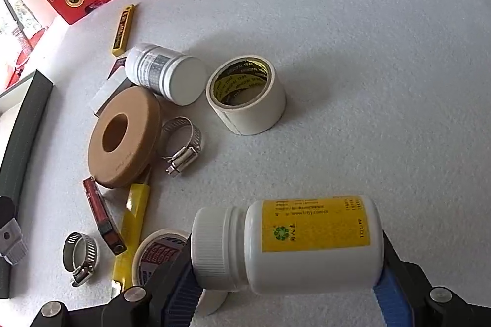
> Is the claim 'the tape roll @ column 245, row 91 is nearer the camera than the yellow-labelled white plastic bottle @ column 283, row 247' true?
no
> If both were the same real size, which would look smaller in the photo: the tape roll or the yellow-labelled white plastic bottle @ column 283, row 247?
the tape roll
